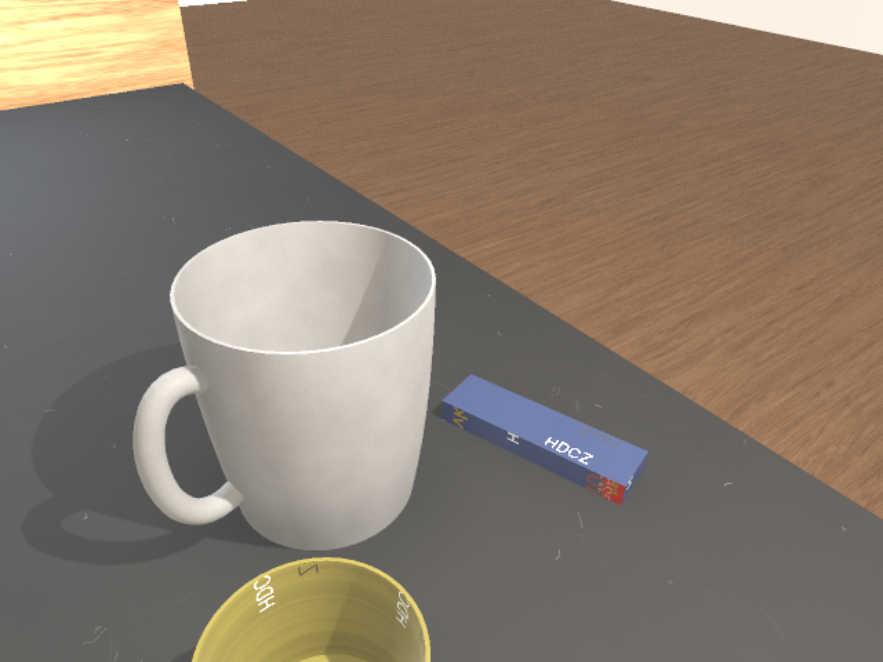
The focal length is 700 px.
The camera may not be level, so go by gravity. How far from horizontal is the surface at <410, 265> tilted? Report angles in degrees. 90°
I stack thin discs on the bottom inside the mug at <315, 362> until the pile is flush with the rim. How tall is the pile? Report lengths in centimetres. 10 cm
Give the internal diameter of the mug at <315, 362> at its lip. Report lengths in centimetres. 9 cm
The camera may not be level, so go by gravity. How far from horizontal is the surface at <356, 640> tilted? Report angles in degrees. 84°
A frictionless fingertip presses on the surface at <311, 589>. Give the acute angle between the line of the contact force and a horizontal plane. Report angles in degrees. 6°
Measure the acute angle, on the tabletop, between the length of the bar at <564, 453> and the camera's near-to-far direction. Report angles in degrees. 56°
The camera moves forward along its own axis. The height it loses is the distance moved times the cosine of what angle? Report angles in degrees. 56°
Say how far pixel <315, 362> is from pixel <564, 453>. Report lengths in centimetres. 14 cm
